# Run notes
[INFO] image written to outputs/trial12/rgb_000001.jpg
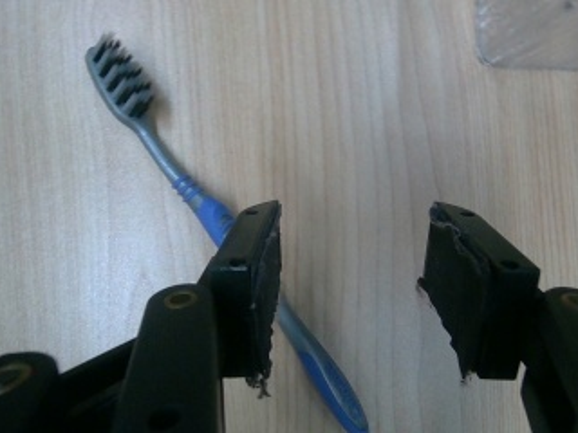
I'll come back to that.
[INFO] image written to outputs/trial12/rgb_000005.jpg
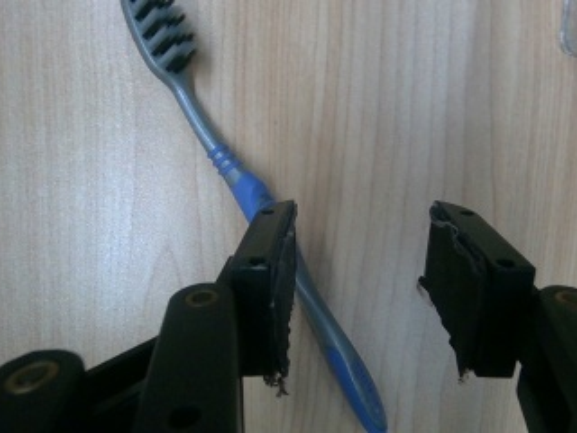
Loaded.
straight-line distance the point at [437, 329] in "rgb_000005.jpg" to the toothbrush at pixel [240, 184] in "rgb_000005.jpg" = 3.9 inches
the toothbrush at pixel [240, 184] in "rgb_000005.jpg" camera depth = 5.2 inches
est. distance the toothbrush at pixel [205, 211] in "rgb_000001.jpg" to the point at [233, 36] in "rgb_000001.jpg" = 2.9 inches
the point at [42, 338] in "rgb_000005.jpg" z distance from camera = 5.8 inches
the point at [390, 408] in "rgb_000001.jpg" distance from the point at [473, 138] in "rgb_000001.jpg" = 4.9 inches
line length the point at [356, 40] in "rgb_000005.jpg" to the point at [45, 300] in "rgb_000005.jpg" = 5.7 inches
